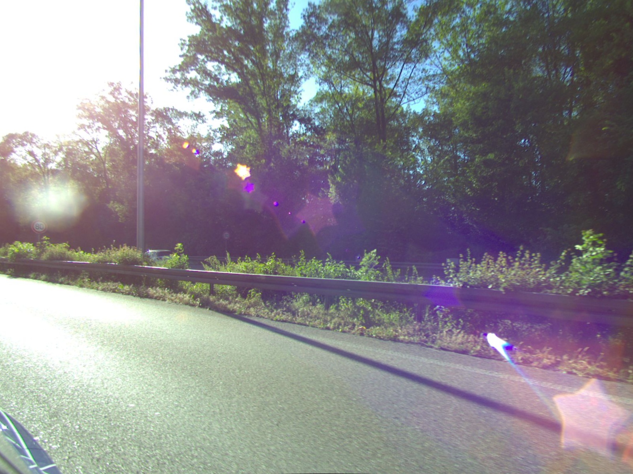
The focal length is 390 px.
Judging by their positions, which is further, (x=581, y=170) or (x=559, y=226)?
(x=559, y=226)

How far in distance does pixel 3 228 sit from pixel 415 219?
77405 mm

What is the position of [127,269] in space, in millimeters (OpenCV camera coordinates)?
(-6073, 1003, 12904)

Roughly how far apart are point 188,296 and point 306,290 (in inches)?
165

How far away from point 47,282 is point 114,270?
457 centimetres

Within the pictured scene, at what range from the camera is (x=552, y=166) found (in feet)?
70.6

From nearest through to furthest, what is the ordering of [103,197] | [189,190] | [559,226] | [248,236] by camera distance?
1. [559,226]
2. [248,236]
3. [189,190]
4. [103,197]

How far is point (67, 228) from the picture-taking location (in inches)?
2230

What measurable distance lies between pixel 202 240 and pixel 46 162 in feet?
184

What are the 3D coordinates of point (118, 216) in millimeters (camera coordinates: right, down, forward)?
(-24843, -2506, 50549)

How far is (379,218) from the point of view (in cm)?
2641

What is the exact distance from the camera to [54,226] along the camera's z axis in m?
60.4

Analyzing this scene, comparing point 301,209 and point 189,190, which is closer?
point 301,209

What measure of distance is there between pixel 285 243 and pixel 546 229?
19.7 m

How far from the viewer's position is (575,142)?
19.5 m

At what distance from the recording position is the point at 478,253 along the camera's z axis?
71.7 feet

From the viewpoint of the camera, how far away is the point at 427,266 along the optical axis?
2198cm

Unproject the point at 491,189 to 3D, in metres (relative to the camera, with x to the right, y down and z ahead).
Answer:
(10.01, -2.63, 22.29)

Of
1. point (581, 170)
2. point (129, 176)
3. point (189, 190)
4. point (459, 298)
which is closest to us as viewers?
point (459, 298)

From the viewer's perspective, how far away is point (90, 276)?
14.9 metres

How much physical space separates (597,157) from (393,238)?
11.9 m

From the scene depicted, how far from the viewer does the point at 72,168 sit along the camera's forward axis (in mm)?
70995
